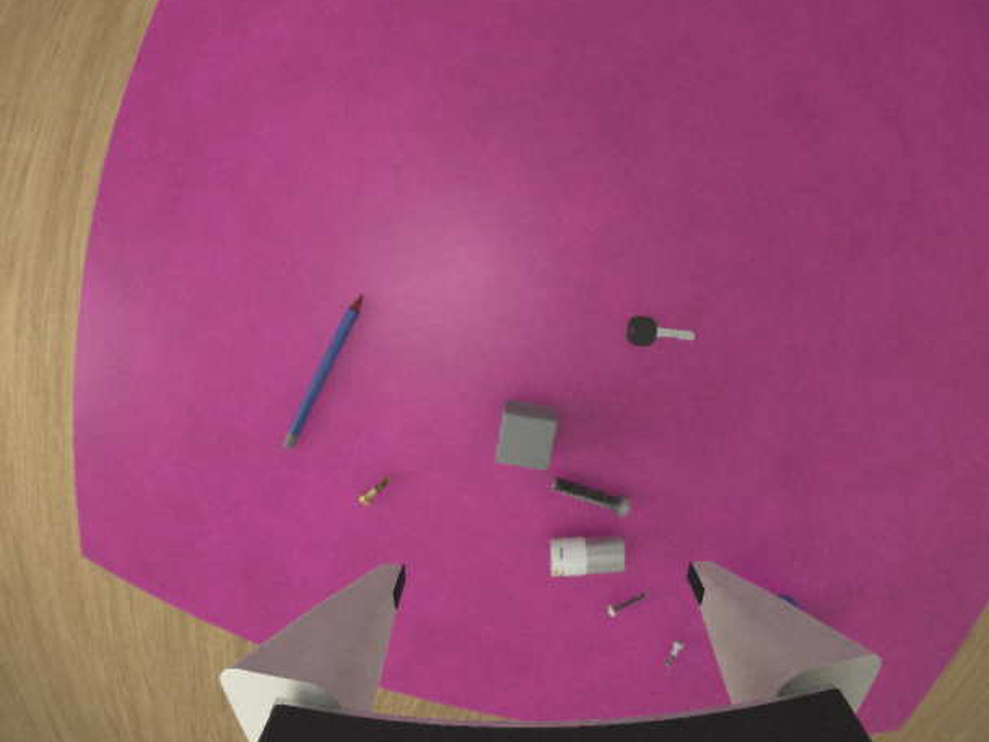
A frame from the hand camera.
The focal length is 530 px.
lateral move to align with the battery = Right by 4.7 centimetres.
lateral gap from the jaws to the bolt seen at [374, 490] = Left by 13.0 centimetres.
the point at [701, 225] left/right from fingers = Right by 13.4 centimetres.
lateral correction for the point at [718, 30] = Right.
